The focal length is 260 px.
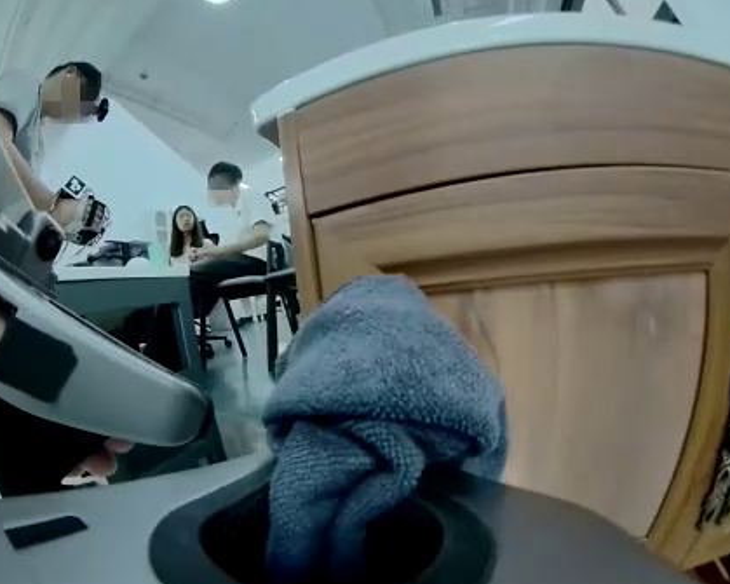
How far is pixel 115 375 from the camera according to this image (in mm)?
60

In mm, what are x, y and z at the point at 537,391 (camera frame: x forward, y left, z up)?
(120, -92, -49)

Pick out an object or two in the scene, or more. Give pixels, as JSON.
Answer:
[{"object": "cloth", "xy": [377, 382]}, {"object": "cabinet door", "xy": [601, 365]}]

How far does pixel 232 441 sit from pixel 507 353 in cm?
94.3

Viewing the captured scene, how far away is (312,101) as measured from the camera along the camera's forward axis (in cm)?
14.1

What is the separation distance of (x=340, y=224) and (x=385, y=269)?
3.5 cm

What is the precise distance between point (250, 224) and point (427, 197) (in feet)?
4.80

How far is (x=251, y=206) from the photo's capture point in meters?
1.41

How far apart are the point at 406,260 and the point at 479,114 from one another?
3.22 inches

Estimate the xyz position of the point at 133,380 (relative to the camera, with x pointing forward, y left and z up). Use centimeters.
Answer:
(6.4, 7.5, -2.7)

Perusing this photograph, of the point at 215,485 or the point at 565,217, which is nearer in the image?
the point at 215,485

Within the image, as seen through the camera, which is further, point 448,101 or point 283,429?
point 448,101

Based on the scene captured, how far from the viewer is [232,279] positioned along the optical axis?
114.7 cm

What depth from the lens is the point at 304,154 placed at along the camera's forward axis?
0.14 m

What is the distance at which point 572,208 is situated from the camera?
105 millimetres

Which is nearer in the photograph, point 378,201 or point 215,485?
point 215,485

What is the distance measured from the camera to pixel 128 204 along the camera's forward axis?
110.96 inches

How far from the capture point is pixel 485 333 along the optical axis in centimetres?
12.9
